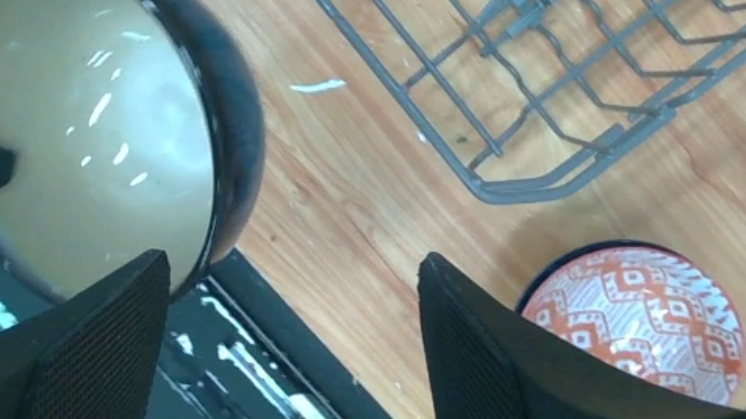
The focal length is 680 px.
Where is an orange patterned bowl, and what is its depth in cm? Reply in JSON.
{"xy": [620, 297], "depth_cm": 39.7}
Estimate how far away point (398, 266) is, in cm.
43.4
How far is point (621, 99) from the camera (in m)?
0.406
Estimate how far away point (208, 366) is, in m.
0.456
